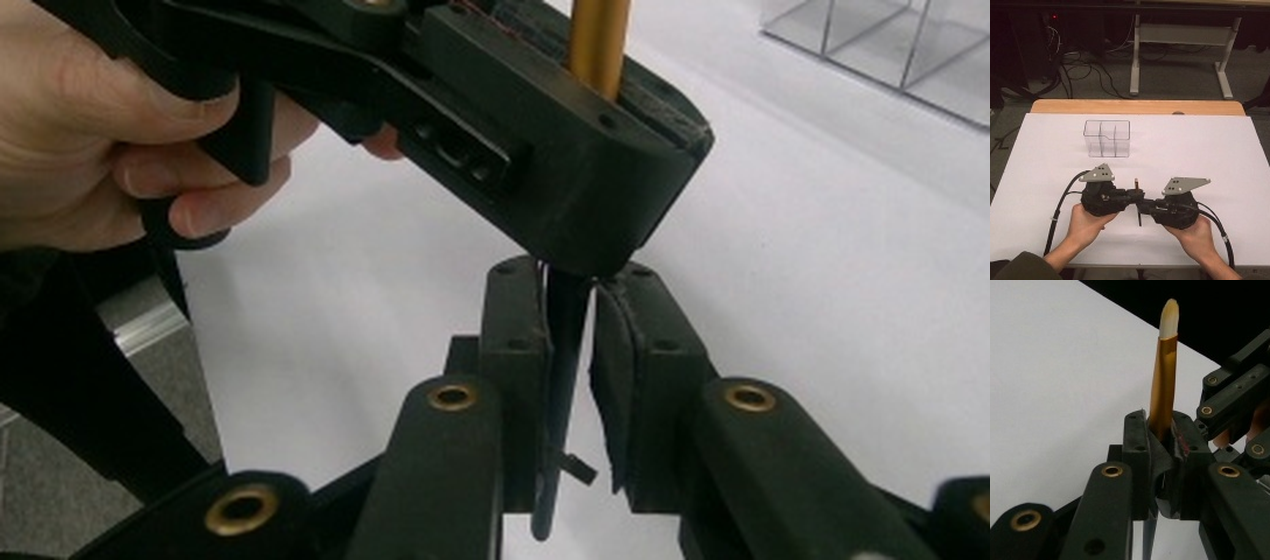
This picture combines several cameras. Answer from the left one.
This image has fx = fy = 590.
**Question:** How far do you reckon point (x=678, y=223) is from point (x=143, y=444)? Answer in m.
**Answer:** Around 0.441 meters, point to point.

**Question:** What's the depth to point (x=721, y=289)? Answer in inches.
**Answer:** Around 8.2 inches.

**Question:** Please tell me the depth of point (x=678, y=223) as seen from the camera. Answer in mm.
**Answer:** 233 millimeters, roughly.

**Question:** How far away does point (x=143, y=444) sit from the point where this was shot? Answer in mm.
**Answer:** Somewhere near 464 millimeters.

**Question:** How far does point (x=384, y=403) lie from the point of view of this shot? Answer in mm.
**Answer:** It's 213 millimeters away.

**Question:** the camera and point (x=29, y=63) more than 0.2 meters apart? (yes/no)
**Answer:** no

